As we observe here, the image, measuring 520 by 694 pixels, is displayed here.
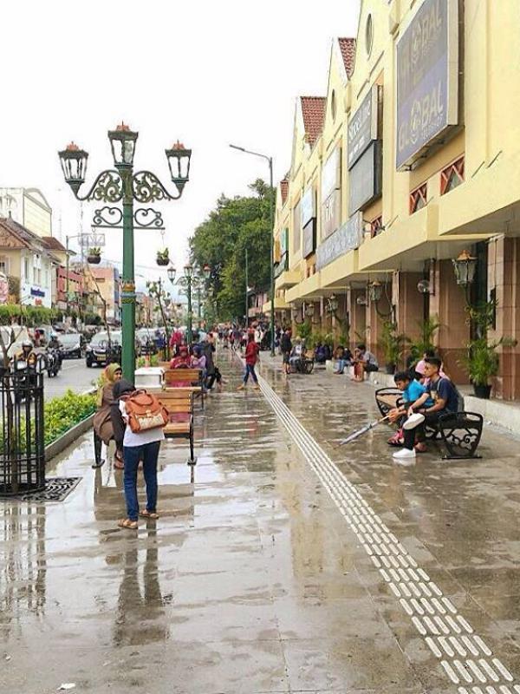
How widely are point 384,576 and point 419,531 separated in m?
1.25

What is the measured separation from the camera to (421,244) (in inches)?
572

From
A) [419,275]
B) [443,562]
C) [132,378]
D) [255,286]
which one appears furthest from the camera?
[255,286]

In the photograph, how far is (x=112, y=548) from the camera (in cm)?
643

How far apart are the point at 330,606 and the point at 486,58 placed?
39.6 feet

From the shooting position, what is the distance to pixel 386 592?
5277 mm

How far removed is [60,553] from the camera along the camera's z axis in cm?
634

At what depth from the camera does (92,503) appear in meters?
8.06

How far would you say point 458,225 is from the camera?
12.4 m

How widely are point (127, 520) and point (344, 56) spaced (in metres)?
27.8

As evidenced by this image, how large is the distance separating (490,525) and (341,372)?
20.4 m

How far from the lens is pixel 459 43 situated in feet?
50.5

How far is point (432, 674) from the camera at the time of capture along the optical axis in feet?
13.3

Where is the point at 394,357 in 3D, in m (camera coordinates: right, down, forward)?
(3.54, 0.28, 20.45)

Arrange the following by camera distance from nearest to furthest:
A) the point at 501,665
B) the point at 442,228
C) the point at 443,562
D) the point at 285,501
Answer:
1. the point at 501,665
2. the point at 443,562
3. the point at 285,501
4. the point at 442,228

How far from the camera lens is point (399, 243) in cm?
1588

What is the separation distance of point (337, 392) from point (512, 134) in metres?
8.95

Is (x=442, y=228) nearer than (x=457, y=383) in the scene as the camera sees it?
Yes

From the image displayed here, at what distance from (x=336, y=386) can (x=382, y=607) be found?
1727 centimetres

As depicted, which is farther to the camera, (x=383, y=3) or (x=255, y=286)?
(x=255, y=286)

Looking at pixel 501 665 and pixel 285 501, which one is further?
pixel 285 501

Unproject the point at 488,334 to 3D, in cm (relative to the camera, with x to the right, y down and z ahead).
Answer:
(433, -24, 1475)

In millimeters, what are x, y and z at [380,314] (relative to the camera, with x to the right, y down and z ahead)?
(3618, -973, 23281)
